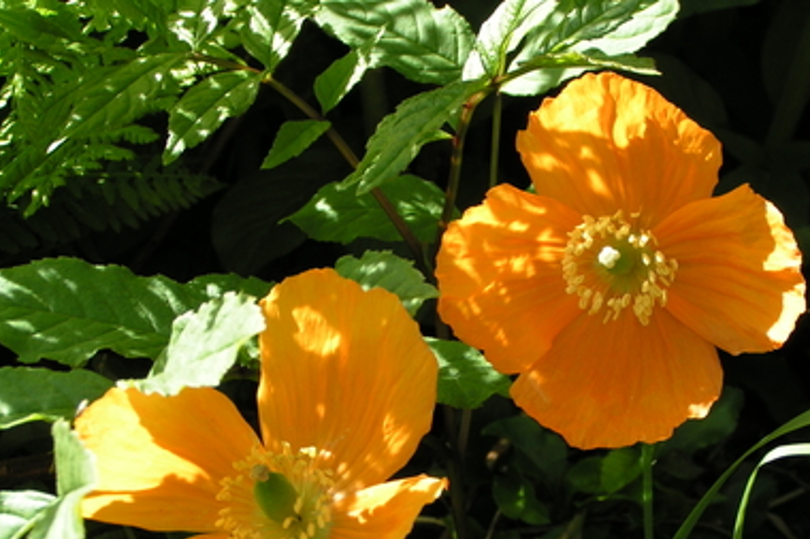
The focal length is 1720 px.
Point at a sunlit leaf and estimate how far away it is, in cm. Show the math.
Location: (408, 135)
Edge pixels: (344, 188), (472, 82)
Span in the image = √((472 − 344)² + (188 − 82)²) = 166 px
Physical span ≈ 2.6 cm
Depth = focal length × physical span ÷ span in the image = 1720 × 2.6 ÷ 166 = 26.9 cm
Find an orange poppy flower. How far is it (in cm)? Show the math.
Location: (617, 269)
Edge pixels: (617, 77), (621, 444)
Span in the image = √((621 − 617)² + (444 − 77)²) = 367 px
Physical span ≈ 6.7 cm
Depth = focal length × physical span ÷ span in the image = 1720 × 6.7 ÷ 367 = 31.4 cm
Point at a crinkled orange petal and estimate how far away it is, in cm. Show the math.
Location: (344, 376)
Edge pixels: (293, 278), (395, 469)
Span in the image = √((395 − 293)² + (469 − 278)²) = 217 px
Physical span ≈ 3.6 cm
Depth = focal length × physical span ÷ span in the image = 1720 × 3.6 ÷ 217 = 28.5 cm
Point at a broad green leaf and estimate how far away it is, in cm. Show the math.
Location: (369, 214)
Edge pixels: (288, 218), (442, 205)
Span in the image = √((442 − 288)² + (218 − 205)²) = 155 px
Physical span ≈ 2.9 cm
Depth = focal length × physical span ÷ span in the image = 1720 × 2.9 ÷ 155 = 32.2 cm
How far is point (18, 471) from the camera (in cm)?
33.3
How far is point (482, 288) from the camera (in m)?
0.312
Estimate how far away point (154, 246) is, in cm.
39.1
